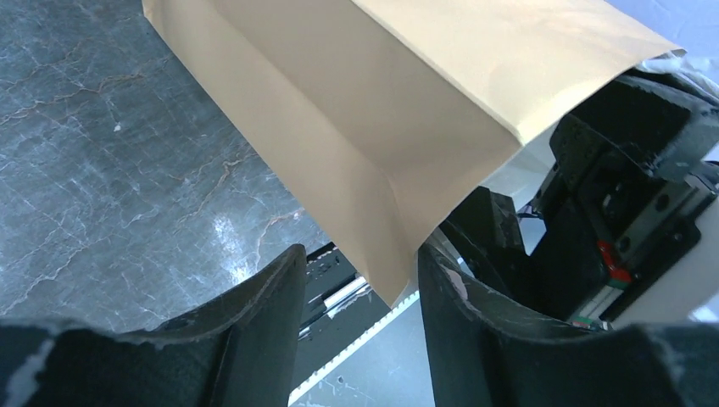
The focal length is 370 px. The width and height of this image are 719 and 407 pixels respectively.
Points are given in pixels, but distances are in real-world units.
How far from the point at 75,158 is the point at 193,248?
0.10 meters

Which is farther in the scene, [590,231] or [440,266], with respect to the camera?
[590,231]

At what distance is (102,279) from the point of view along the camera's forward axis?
258mm

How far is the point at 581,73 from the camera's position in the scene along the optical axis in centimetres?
10.3

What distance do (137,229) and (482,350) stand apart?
0.28 metres

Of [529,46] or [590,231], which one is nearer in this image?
[529,46]

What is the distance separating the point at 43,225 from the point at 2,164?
4.2 cm

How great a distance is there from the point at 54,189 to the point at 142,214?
2.08 inches

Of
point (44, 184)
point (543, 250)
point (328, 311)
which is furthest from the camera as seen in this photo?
point (328, 311)

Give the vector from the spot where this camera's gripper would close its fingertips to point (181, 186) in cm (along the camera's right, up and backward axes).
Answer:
(-14.3, 3.3, -13.8)

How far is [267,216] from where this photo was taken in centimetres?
33.8

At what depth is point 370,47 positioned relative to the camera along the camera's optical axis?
115 millimetres

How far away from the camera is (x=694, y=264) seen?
11.4 cm

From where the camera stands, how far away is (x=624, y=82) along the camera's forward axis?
0.377 feet

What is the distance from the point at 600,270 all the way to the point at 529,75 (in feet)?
0.27

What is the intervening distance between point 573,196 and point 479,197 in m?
0.06

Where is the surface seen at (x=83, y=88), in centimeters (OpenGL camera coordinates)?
(-18.8, 7.8, -24.2)

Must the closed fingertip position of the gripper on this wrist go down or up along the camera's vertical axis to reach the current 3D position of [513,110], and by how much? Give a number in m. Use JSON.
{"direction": "up", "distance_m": 0.043}

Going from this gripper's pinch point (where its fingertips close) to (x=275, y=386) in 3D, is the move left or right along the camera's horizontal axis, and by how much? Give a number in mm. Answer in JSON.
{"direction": "left", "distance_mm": 21}

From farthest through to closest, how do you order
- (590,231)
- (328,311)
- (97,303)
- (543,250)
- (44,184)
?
(328,311) → (97,303) → (44,184) → (543,250) → (590,231)

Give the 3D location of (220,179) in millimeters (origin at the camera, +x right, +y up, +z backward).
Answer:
(-121, 21, -307)

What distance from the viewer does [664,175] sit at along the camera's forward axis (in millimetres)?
105

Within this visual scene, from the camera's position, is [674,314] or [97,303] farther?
[97,303]

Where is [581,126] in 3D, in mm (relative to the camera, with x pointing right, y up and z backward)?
(102, 37, -172)

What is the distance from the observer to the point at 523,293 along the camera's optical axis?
0.17 meters

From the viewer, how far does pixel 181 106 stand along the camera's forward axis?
28.2 centimetres

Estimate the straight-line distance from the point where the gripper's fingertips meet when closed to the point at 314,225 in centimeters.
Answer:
23.1
